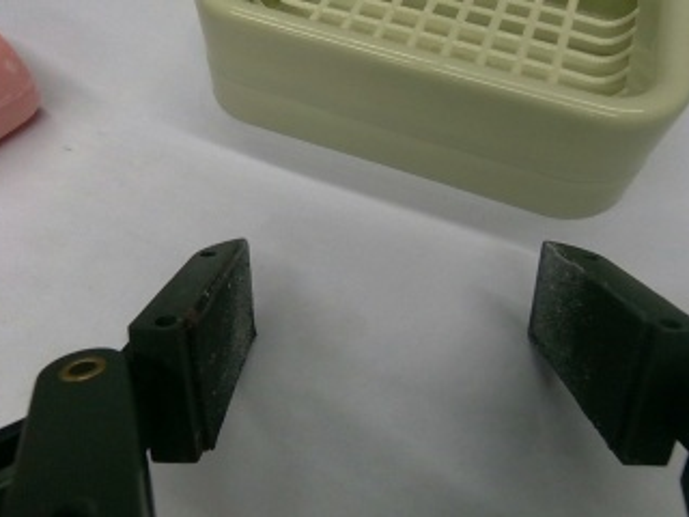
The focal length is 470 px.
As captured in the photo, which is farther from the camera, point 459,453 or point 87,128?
point 87,128

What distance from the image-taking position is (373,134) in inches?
4.71

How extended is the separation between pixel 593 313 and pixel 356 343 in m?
0.049

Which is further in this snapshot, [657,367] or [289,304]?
[289,304]

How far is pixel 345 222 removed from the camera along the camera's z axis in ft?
0.392

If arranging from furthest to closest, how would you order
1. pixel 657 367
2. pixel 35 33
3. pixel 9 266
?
1. pixel 35 33
2. pixel 9 266
3. pixel 657 367

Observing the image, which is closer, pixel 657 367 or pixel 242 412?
pixel 657 367

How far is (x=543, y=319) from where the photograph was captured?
3.61 inches

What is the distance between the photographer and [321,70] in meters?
0.110

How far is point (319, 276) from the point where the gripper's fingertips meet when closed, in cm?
1.7

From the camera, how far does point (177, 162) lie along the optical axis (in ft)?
0.424

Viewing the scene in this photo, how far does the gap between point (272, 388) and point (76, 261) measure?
5.9cm

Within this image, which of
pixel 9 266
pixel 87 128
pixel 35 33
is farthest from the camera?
pixel 35 33

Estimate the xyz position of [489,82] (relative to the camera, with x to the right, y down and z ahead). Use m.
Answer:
(0.031, -0.037, 0.098)

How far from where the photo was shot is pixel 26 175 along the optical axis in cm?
12.8

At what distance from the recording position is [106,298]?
4.34 inches

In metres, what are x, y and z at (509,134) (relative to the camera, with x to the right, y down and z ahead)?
(0.037, -0.028, 0.105)

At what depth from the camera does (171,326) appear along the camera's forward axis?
0.212 feet

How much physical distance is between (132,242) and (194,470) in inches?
2.25

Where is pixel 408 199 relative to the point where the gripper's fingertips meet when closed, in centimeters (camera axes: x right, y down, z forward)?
(0.5, -2.2, 1.1)

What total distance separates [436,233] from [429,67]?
1.55 inches

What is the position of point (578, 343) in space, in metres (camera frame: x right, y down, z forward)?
(0.039, 0.014, 0.077)

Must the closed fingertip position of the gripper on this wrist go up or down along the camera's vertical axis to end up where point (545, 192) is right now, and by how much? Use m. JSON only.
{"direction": "up", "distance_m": 0.023}

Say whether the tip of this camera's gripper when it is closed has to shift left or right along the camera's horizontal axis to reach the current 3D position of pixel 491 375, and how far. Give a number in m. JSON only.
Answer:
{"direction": "right", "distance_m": 0.021}

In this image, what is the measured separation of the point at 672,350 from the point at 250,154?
10.7cm

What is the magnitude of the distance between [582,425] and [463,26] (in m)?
0.107

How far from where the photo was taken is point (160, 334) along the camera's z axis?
0.063 m
